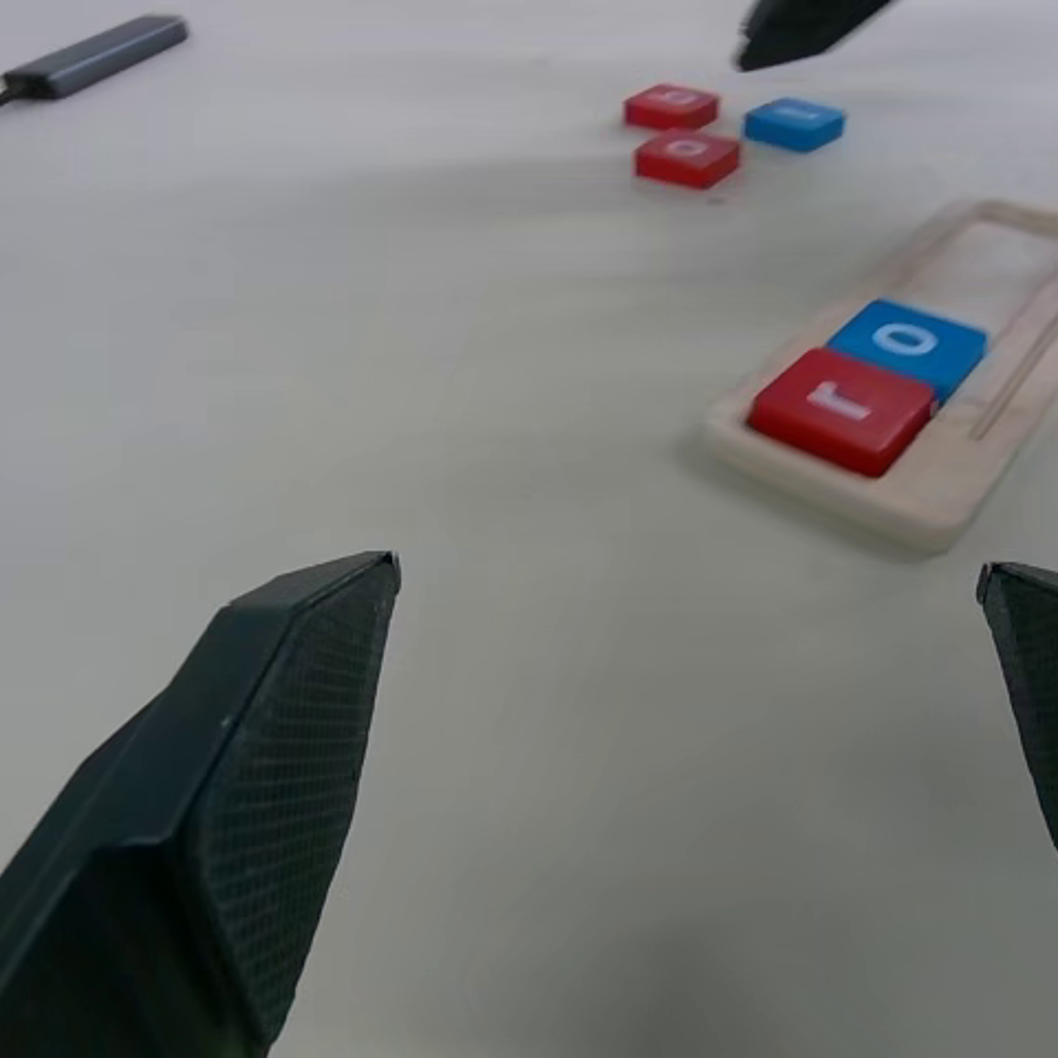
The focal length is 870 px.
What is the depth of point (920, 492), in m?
0.184
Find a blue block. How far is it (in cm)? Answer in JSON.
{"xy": [891, 336], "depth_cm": 21.8}
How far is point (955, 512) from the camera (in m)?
0.180
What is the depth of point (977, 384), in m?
0.215
